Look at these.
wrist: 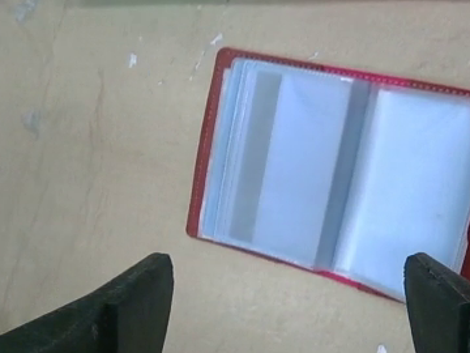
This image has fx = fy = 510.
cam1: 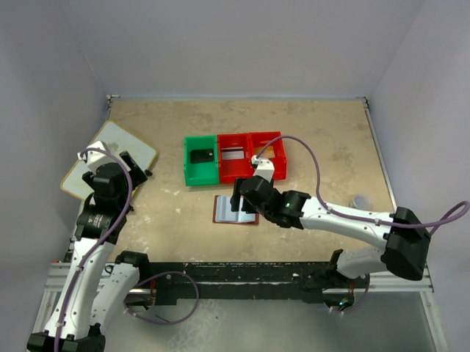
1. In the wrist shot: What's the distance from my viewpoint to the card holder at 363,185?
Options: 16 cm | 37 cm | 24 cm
24 cm
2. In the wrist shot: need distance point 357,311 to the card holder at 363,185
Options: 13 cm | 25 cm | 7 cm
7 cm
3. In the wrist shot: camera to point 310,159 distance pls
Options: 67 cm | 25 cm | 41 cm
25 cm
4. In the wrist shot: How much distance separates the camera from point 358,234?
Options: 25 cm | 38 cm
25 cm
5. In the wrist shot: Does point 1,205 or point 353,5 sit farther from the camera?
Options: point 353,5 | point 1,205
point 1,205
